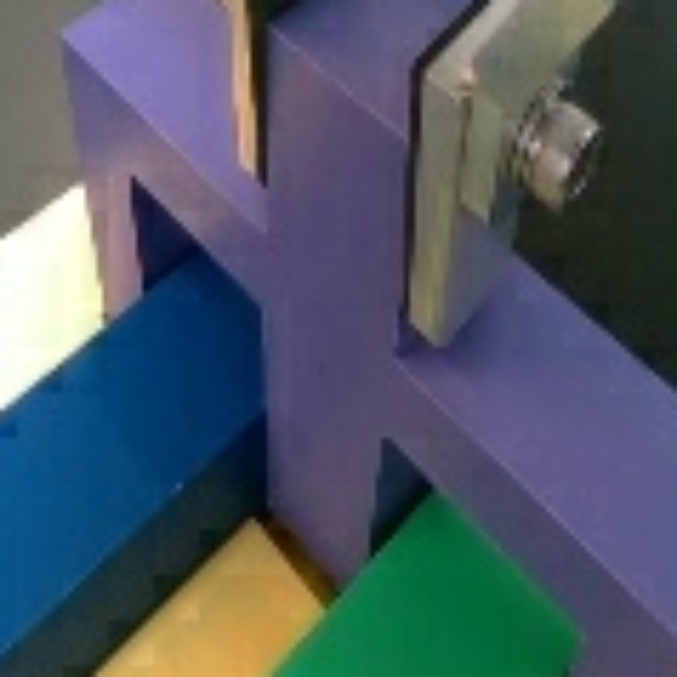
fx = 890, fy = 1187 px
Depth ordering question: the spot at (662, 105) in front of the spot at (588, 548) relative to the camera? Reply YES or NO. NO
What's the length of the vector from the spot at (412, 332) to the spot at (577, 275)? around 178 millimeters
How far are the spot at (292, 327) and the spot at (588, 548) from each other? around 62 millimeters
So is the spot at (577, 275) further from the camera than 200 millimeters, would you say? Reply YES or NO. YES
From where this photo was taken, how far away is the spot at (93, 116)? around 188 millimeters
Does the spot at (412, 332) lie farther from the camera than the spot at (287, 435)? Reply YES or NO. NO
Looking at this photo, what's the depth of the spot at (292, 327)? around 164 millimeters
